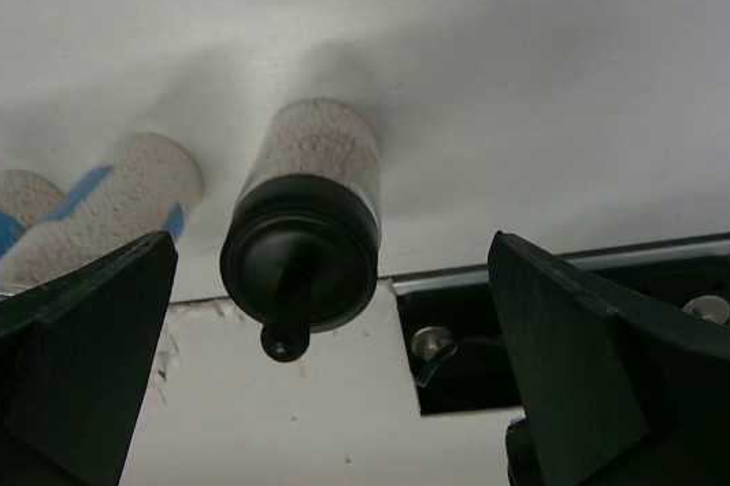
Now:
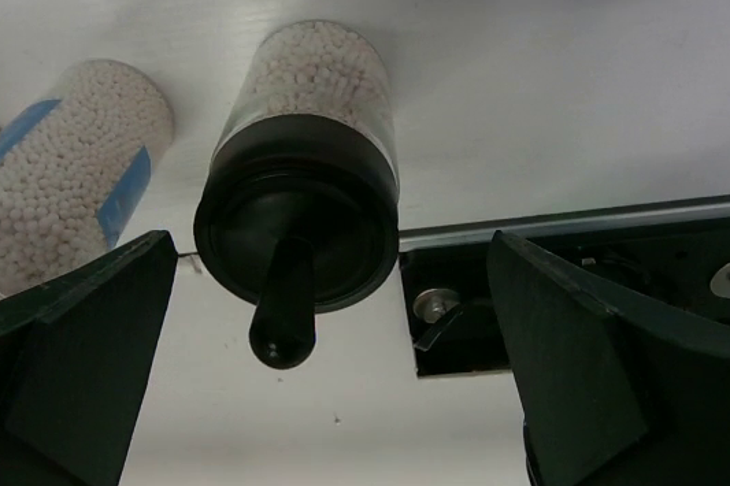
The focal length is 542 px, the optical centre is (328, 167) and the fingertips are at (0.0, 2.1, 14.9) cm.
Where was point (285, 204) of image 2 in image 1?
[288, 242]
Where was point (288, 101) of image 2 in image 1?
[295, 164]
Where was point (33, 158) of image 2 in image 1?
[95, 211]
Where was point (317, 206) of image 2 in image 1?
[313, 243]
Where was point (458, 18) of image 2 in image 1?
[433, 95]
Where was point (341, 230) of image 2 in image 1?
[333, 262]
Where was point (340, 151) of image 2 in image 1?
[332, 201]
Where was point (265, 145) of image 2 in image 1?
[272, 197]
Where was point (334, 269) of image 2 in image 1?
[328, 293]
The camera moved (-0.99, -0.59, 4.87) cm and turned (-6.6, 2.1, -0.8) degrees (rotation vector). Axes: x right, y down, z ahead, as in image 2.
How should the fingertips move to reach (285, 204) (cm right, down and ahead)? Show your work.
In image 1: (288, 242)
Lens distortion: small
Without the rotation = (288, 242) rotated by (6.6, -2.1, 0.8) degrees = (268, 179)
Disparity in y = 179 − 204 = -25 px
Pixels from centre = 179 − 167 = 12 px
Depth = (focal length × move down − pixels from centre × move ahead) / disparity = (542 × (-0.59) − 12 × 4.87) / (-25) = (-319.78 − 58.44) / (-25) = -378.22 / (-25) = 15.1 cm
Right of the camera = (x − centre x) × depth / focal length = (285 − 328) × 15.1 / 542 = -1.2 cm
Down from the camera = (y − centre y) × depth / focal length = (204 − 167) × 15.1 / 542 = 1.0 cm
From the fingertips = (right, down, depth) − fingertips = (-1.2, 1.0, 15.1) − (0.0, 2.1, 14.9) = (-1.2, -1.1, 0.2) cm
Would the fingertips close on that exact spot? maybe
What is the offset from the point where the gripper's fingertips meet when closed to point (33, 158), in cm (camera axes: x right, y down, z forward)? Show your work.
In image 1: (95, 211)
Lens distortion: small
Without the rotation = (95, 211) rotated by (6.6, -2.1, 0.8) degrees = (71, 145)
Disparity in x = 71 − 33 = 38 px
Pixels from centre = 71 − 328 = -257 px
Depth = (focal length × move right − pixels from centre × move ahead) / disparity = (542 × (-0.99) − (-257) × 4.87) / 38 = (-536.58 − (-1251.59)) / 38 = 715.01 / 38 = 18.8 cm
Right of the camera = (x − centre x) × depth / focal length = (33 − 328) × 18.8 / 542 = -10.2 cm
Down from the camera = (y − centre y) × depth / focal length = (158 − 167) × 18.8 / 542 = -0.3 cm
From the fingertips = (right, down, depth) − fingertips = (-10.2, -0.3, 18.8) − (0.0, 2.1, 14.9) = (-10.2, -2.4, 3.9) cm
Would the fingertips close on that exact spot? no
